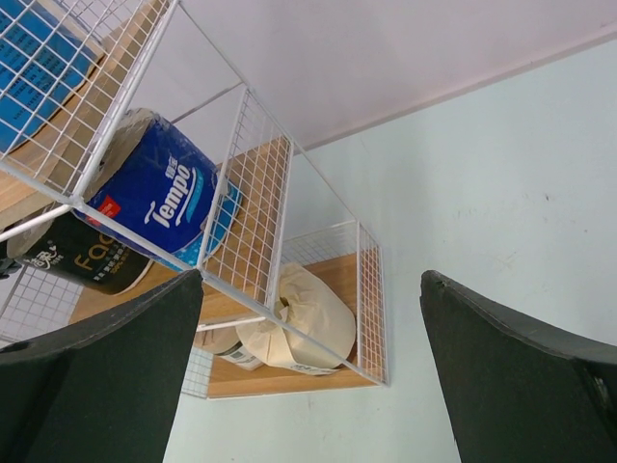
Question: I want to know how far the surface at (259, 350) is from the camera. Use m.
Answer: Approximately 0.422 metres

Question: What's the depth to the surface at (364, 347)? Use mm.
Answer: Approximately 449 millimetres

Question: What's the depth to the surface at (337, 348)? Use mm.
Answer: Approximately 446 millimetres

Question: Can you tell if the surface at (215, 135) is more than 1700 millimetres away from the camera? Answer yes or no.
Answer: No

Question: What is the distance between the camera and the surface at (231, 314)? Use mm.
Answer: Approximately 287 millimetres

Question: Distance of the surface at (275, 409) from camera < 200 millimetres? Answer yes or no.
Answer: No

